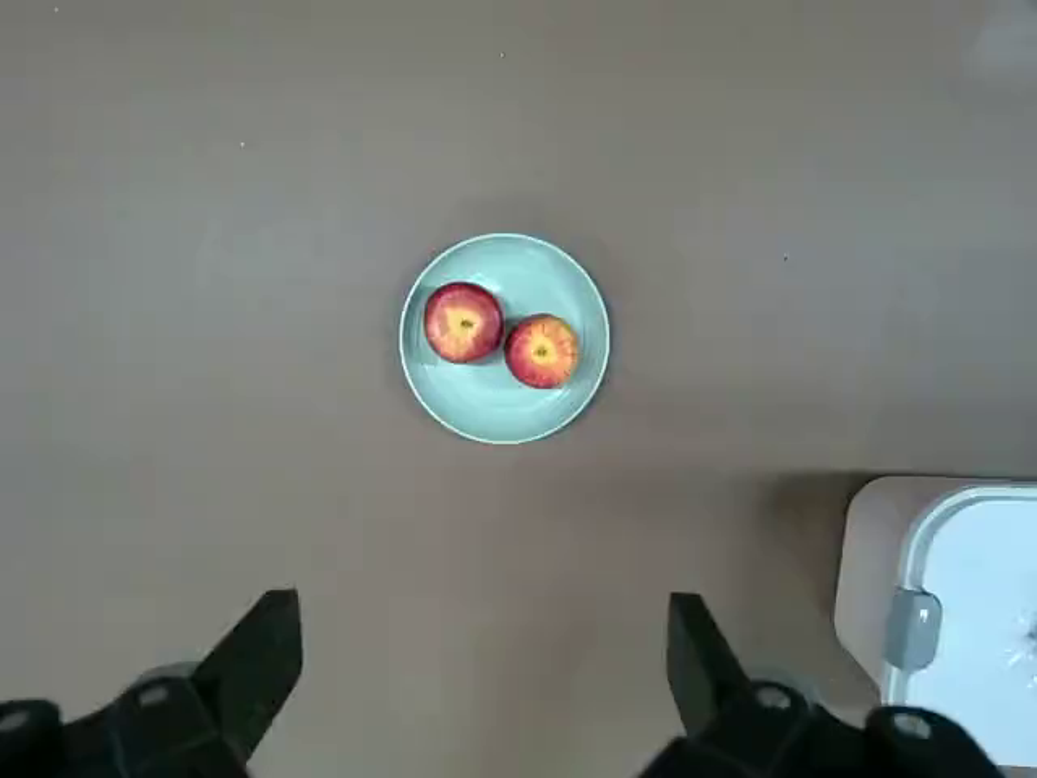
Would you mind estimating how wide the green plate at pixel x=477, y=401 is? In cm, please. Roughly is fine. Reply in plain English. 20 centimetres
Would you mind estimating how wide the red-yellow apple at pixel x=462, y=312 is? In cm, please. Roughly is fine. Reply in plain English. 7 centimetres
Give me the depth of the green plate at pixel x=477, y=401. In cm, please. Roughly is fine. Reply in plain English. Close to 61 centimetres.
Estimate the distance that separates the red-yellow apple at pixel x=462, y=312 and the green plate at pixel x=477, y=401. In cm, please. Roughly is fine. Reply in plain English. They're about 11 centimetres apart.
